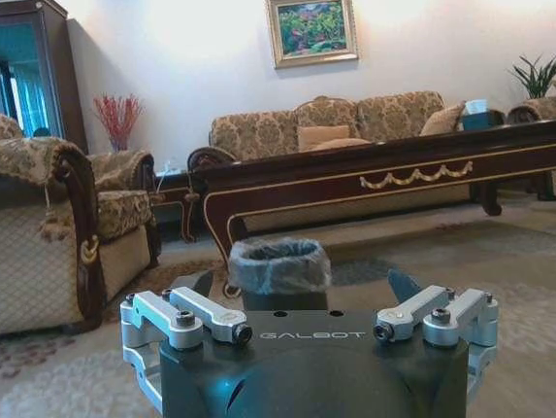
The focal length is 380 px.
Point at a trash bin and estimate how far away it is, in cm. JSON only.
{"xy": [279, 274], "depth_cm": 87.9}
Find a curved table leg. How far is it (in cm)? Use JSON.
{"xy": [488, 194], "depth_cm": 228.6}
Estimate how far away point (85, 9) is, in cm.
345.0
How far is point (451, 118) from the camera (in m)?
2.91
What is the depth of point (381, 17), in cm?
361.4
